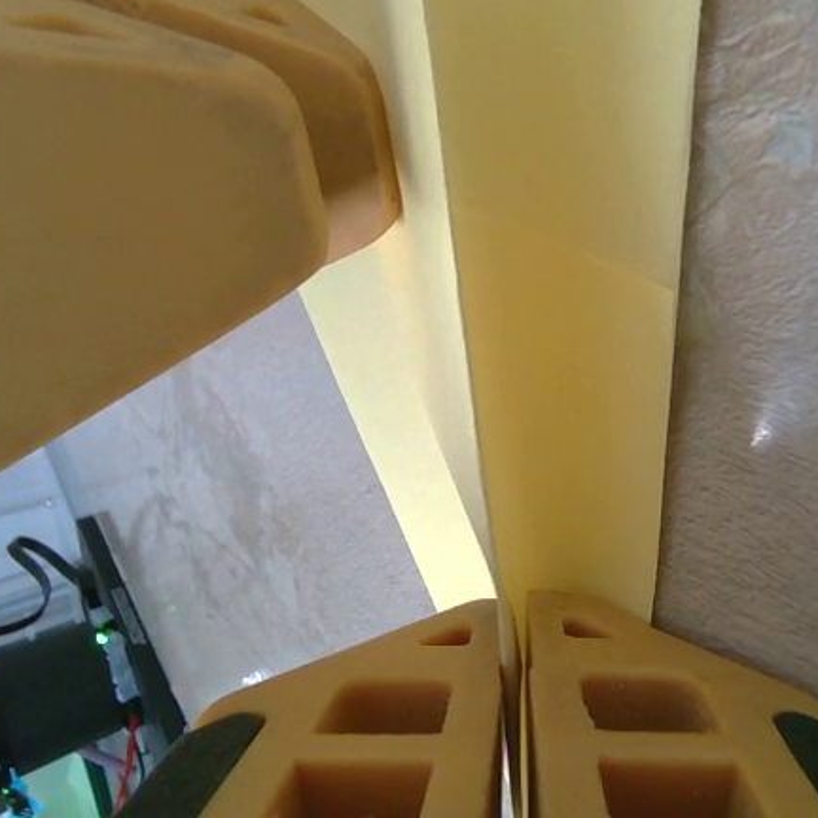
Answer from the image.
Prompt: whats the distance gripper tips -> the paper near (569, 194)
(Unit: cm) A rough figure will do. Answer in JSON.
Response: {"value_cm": 5}

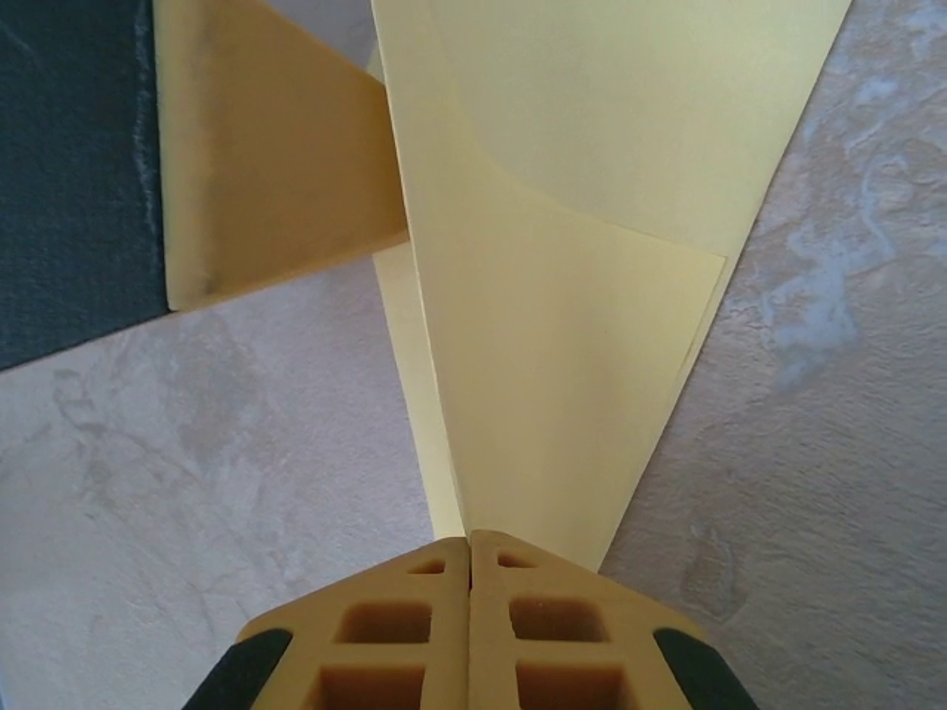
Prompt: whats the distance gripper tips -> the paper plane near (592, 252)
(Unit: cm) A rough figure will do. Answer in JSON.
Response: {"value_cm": 6}

